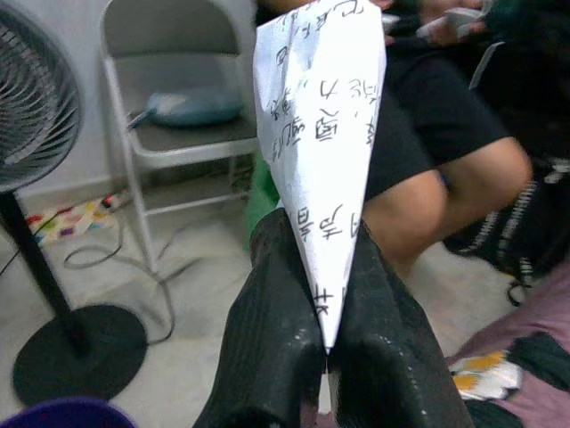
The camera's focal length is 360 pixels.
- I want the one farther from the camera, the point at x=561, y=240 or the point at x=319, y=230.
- The point at x=561, y=240
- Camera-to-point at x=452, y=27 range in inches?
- About 29.4 inches
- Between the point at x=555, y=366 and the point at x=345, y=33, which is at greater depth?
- The point at x=555, y=366
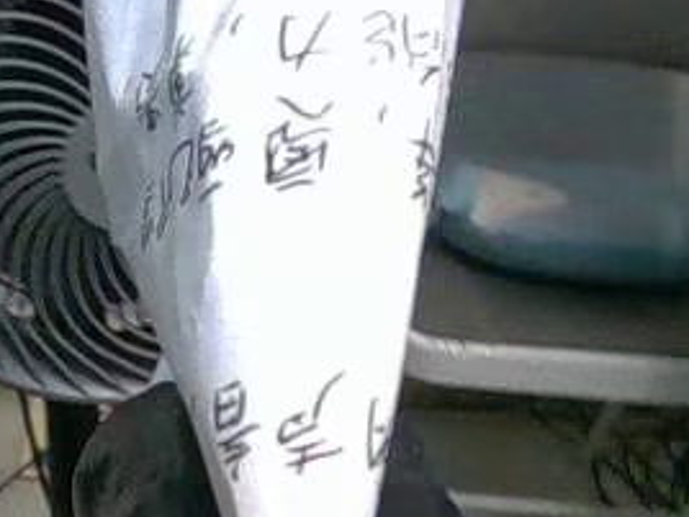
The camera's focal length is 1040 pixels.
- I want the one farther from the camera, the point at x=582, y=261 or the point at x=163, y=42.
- The point at x=582, y=261
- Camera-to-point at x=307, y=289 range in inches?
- About 2.6 inches
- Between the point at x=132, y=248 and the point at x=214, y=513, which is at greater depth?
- The point at x=132, y=248
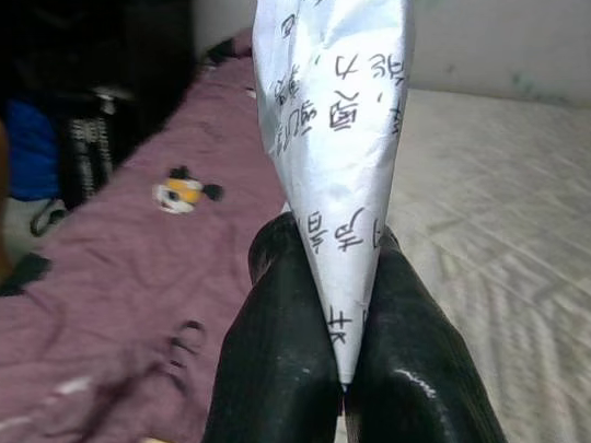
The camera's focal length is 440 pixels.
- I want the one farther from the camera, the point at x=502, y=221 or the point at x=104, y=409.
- The point at x=502, y=221
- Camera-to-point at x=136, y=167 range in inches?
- About 33.0 inches
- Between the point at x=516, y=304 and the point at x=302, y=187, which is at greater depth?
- The point at x=516, y=304
